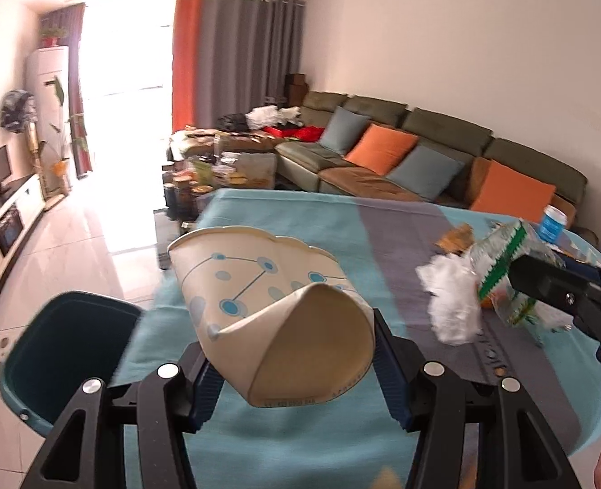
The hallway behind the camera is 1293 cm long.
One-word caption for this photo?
Cleanup

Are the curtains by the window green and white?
No, the curtains are orange and grey.

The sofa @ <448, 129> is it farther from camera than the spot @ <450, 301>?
yes

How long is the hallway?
1293 cm

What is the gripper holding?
It is holding a crumpled paper cup with a blue dot pattern.

